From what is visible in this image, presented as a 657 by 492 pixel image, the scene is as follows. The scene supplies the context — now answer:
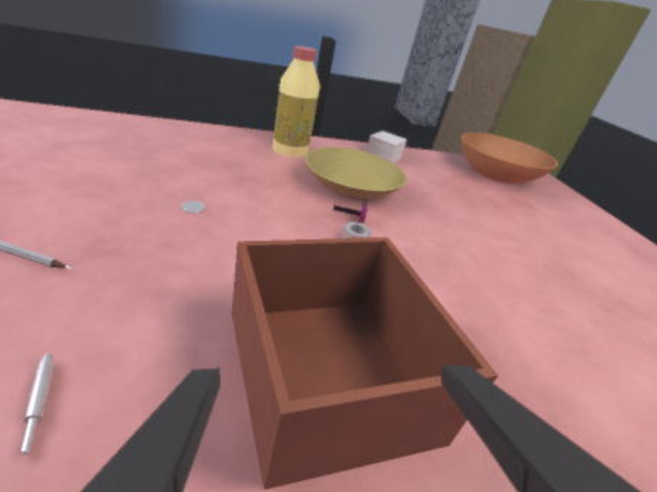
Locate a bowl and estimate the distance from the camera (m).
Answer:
(354, 172), 0.543 m

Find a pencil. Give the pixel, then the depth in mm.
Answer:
(5,247), 281 mm

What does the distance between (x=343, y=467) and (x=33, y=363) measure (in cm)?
19.0

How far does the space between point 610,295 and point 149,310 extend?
43.9cm

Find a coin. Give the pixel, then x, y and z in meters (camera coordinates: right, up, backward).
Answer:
[193,207], at (-0.142, 0.040, -0.389)

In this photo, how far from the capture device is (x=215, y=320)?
0.900 feet

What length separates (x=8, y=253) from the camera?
285 millimetres

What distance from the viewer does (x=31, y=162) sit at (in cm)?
40.4

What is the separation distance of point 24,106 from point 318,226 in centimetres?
48.7

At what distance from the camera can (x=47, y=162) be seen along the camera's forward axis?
16.17 inches

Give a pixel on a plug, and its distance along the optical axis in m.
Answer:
(37, 400), 0.193 m

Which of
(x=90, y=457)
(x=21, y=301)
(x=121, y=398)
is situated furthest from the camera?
(x=21, y=301)

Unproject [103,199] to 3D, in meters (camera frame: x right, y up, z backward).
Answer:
(-0.230, 0.048, -0.373)

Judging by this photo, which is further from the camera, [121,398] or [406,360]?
[406,360]

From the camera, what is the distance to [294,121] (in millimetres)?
532

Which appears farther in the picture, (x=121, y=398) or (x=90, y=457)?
(x=121, y=398)

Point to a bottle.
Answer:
[297,105]

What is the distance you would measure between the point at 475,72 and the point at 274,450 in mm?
2604

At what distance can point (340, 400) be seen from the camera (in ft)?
0.548

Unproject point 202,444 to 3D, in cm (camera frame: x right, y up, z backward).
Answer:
(-6.8, -10.6, -20.3)

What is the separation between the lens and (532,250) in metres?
0.463

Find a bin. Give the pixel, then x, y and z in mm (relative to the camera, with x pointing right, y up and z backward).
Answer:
(343, 344), at (9, -70, -278)

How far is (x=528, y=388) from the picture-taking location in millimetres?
286
